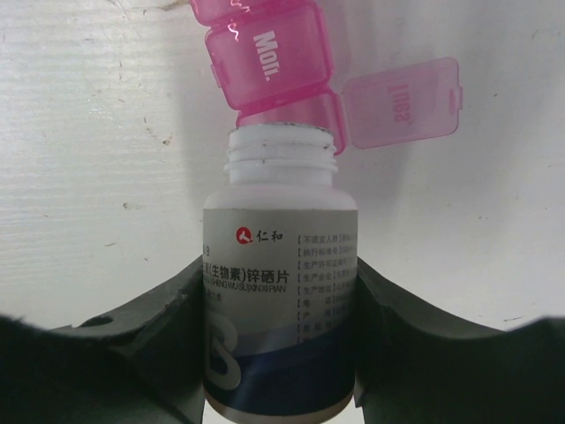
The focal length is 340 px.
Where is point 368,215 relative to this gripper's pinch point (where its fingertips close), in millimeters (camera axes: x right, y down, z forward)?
(46, -17, 31)

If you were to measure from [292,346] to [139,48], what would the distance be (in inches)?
4.86

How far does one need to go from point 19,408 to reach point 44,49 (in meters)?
0.141

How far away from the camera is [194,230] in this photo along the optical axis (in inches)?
7.22

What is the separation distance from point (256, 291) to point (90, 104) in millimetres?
114

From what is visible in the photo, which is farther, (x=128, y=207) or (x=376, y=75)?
(x=128, y=207)

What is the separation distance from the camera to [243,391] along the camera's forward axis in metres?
0.093

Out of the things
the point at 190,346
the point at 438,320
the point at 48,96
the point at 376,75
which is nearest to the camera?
the point at 438,320

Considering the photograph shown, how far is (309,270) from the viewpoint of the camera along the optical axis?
0.304 ft

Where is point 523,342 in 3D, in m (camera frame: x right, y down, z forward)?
(0.027, 0.015, 0.039)

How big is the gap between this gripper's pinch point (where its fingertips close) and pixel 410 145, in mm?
79

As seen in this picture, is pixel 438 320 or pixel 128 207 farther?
pixel 128 207

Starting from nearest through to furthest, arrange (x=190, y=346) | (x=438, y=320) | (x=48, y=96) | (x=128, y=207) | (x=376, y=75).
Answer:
(x=438, y=320) → (x=190, y=346) → (x=376, y=75) → (x=48, y=96) → (x=128, y=207)

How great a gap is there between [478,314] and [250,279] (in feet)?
0.652

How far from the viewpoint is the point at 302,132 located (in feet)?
0.323

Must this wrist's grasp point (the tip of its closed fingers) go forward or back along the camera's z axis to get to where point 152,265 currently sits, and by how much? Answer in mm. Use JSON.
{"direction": "forward", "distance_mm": 47}

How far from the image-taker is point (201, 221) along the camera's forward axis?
0.180 metres

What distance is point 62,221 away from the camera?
178 mm

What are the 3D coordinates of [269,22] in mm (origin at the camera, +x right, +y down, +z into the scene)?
(-5, -61, 109)

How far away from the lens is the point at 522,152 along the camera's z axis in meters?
0.161

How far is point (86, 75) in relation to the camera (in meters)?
0.138

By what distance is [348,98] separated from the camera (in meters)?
0.124

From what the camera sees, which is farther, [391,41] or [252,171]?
[391,41]

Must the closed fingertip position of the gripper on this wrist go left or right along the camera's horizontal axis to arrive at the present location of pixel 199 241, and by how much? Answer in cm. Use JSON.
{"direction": "left", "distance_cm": 4.5}

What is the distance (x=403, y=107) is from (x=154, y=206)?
0.125 m

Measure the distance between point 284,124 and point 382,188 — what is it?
3.51 inches

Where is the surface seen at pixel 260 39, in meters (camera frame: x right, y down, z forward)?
(-0.008, -0.057, 0.111)
